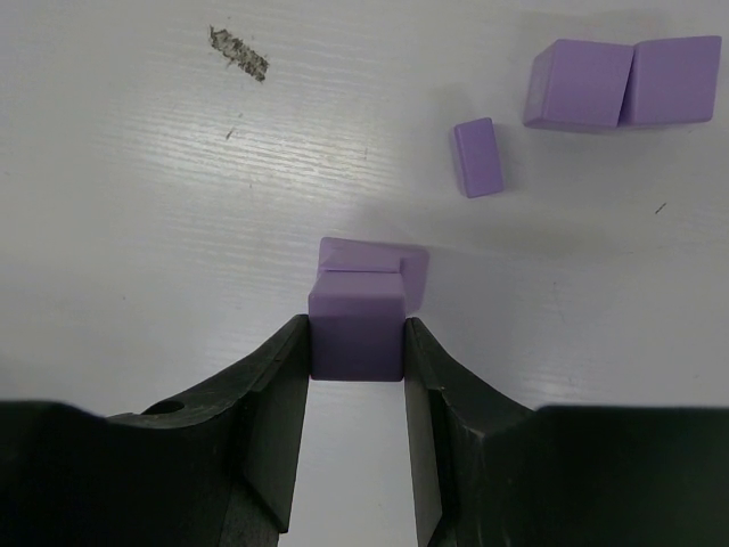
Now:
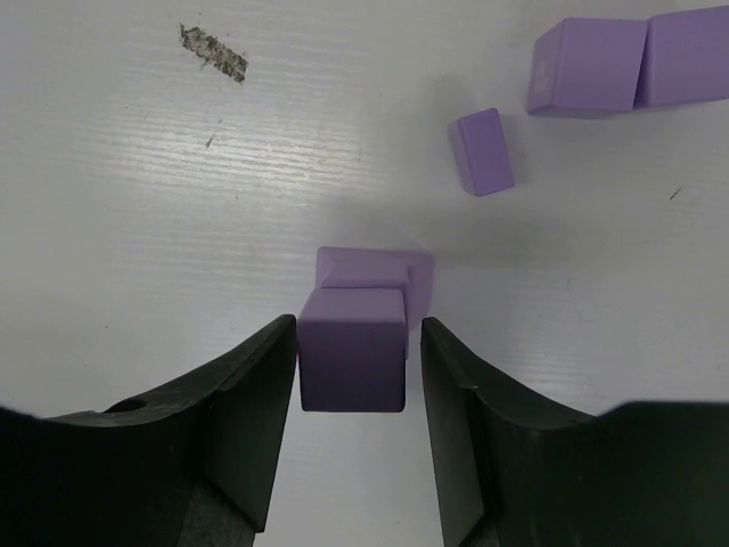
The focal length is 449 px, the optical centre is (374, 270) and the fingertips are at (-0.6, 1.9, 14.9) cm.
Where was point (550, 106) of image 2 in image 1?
[541, 119]
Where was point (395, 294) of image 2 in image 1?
[396, 276]
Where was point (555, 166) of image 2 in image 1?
[547, 176]
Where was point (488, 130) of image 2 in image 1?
[481, 138]
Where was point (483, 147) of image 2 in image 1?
[476, 153]
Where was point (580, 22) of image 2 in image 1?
[570, 43]
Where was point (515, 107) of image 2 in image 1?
[512, 118]
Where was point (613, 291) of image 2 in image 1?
[597, 297]
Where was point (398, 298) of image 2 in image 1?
[398, 279]
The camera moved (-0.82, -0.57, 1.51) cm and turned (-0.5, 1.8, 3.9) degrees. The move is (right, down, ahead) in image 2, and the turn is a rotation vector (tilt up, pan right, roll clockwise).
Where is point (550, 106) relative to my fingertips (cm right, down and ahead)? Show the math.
Same point in image 1: (541, 119)
Lens distortion: small
With the camera's turn undone = (541, 119) rotated by (0.5, -1.8, -3.9) degrees = (515, 106)
Disparity in x = 515 - 550 = -35 px
Pixels from centre = 515 - 374 = 141 px
Depth = (focal length × move right - pixels from centre × move ahead) / disparity = (449 × (-0.82) - 141 × 1.51) / (-35) = (-368.18 - 212.91) / (-35) = -581.09 / (-35) = 16.6 cm
Right of the camera = (x - centre x) × depth / focal length = (550 - 374) × 16.6 / 449 = 6.5 cm
Down from the camera = (y - centre y) × depth / focal length = (106 - 270) × 16.6 / 449 = -6.1 cm
Offset = (right, down, depth) - fingertips = (6.5, -6.1, 16.6) - (-0.6, 1.9, 14.9) = (7.1, -8.0, 1.7) cm
Between the fingers? no
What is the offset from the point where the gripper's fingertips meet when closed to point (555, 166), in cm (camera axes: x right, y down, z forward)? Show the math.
Same point in image 1: (547, 176)
Lens distortion: small
With the camera's turn undone = (547, 176) rotated by (0.5, -1.8, -3.9) degrees = (524, 162)
Disparity in x = 524 - 555 = -31 px
Pixels from centre = 524 - 374 = 150 px
Depth = (focal length × move right - pixels from centre × move ahead) / disparity = (449 × (-0.82) - 150 × 1.51) / (-31) = (-368.18 - 226.5) / (-31) = -594.68 / (-31) = 19.2 cm
Right of the camera = (x - centre x) × depth / focal length = (555 - 374) × 19.2 / 449 = 7.7 cm
Down from the camera = (y - centre y) × depth / focal length = (166 - 270) × 19.2 / 449 = -4.4 cm
Offset = (right, down, depth) - fingertips = (7.7, -4.4, 19.2) - (-0.6, 1.9, 14.9) = (8.3, -6.3, 4.3) cm
Between the fingers? no
